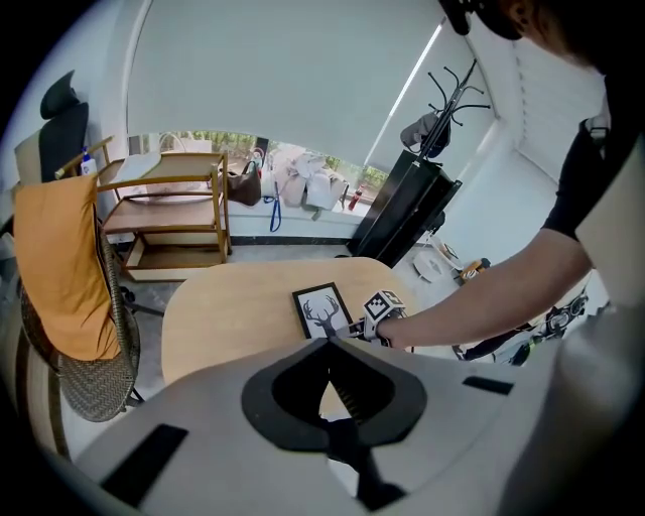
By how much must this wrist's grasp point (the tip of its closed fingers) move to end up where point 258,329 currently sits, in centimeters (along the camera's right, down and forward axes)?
(-19.3, 13.8, 27.1)

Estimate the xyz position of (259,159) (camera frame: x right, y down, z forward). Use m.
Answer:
(-0.416, -0.636, 0.818)

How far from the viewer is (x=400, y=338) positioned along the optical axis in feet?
0.962

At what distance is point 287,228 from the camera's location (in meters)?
1.159

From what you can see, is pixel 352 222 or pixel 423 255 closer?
pixel 352 222

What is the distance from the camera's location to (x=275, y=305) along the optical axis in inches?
17.60

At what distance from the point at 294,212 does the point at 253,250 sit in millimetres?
438

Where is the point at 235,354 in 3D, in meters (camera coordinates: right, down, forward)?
(-0.226, 0.238, 0.314)

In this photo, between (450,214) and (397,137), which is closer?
(397,137)

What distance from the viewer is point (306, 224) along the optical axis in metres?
1.201

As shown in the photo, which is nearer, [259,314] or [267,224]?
[259,314]

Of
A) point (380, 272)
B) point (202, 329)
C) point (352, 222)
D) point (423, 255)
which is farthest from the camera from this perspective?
point (423, 255)

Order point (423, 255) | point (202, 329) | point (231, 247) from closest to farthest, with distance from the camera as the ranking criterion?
point (202, 329) → point (231, 247) → point (423, 255)

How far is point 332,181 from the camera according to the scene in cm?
104.1

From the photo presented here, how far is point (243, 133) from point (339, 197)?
0.789 metres

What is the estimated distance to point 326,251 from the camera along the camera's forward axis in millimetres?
1432

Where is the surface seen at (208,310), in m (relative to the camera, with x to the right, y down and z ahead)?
(-0.327, 0.142, 0.351)

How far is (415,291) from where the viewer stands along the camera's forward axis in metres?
1.576

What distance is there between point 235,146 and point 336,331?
1.288 metres

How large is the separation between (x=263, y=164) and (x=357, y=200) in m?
0.811

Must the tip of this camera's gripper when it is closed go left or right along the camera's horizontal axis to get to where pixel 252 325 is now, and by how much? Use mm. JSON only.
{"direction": "left", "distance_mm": 211}

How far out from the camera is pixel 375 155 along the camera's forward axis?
114.0 cm

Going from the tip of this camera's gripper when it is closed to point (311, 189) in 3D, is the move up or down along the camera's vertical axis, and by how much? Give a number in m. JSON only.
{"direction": "up", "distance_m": 0.519}

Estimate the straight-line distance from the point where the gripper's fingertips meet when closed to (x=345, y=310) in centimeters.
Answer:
42.2

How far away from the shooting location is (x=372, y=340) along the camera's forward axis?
33.6 cm

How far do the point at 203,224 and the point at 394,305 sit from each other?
2.472 ft

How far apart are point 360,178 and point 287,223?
36.87 inches
